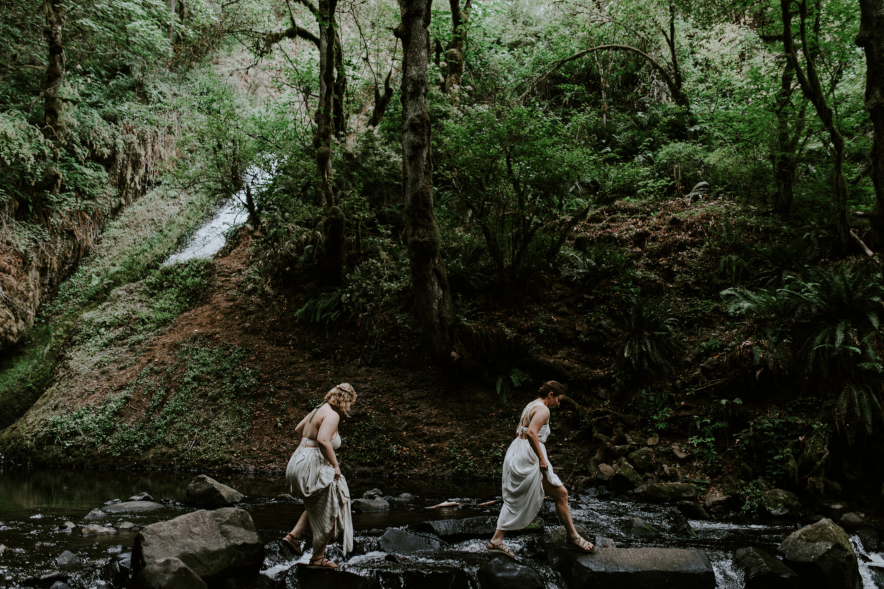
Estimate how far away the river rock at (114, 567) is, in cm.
454.7
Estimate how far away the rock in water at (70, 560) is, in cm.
485.9
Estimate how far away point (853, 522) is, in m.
6.38
